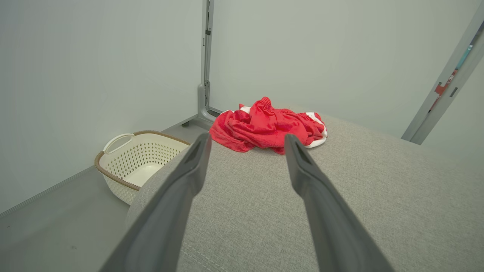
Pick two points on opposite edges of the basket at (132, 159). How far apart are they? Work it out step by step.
Actual span ≈ 24.5 cm
Endpoints: (107, 184), (160, 132)
Apparent span = √((160 − 107)² + (184 − 132)²) = 74 px
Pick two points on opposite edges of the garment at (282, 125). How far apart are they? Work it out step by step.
Actual span ≈ 22.4 cm
Endpoints: (214, 122), (326, 128)
Apparent span = √((326 − 214)² + (128 − 122)²) = 112 px
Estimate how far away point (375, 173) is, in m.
0.32
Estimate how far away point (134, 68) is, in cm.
61.0
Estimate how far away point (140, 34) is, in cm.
59.0
